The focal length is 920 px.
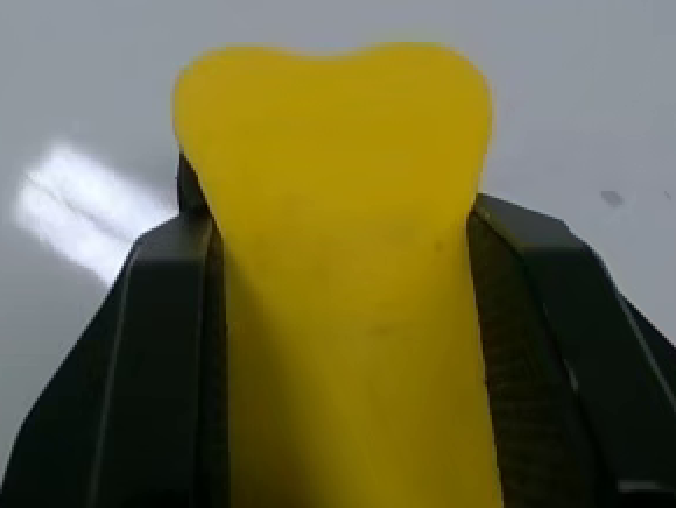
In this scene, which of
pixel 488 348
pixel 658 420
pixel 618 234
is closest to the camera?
pixel 658 420

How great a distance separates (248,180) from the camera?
0.10 m

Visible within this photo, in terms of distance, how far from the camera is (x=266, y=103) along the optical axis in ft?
0.33

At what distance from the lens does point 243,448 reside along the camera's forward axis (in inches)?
3.54

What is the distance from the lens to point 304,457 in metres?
0.09

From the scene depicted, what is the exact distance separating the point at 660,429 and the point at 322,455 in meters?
0.03

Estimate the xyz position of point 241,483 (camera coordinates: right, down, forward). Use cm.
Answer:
(-0.9, 2.2, 8.9)

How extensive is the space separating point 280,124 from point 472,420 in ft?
0.12

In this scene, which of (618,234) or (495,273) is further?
(618,234)

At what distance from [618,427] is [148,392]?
0.03 m

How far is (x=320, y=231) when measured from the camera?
0.319ft

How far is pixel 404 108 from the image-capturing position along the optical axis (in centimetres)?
10.4

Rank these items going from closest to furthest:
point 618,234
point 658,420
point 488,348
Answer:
point 658,420 → point 488,348 → point 618,234

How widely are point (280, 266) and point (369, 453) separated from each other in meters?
0.02

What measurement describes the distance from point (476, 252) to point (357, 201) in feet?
0.04

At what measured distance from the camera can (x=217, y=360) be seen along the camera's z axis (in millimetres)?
82

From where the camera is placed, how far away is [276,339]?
93 mm

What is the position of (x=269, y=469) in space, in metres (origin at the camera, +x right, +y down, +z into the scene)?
(-0.007, 0.020, 0.090)

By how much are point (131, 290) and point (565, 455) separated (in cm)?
3.7

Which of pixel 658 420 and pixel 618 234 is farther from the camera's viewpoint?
pixel 618 234

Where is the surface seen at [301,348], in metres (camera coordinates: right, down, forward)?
(-0.004, 0.009, 0.093)

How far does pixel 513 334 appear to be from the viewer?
0.08 m
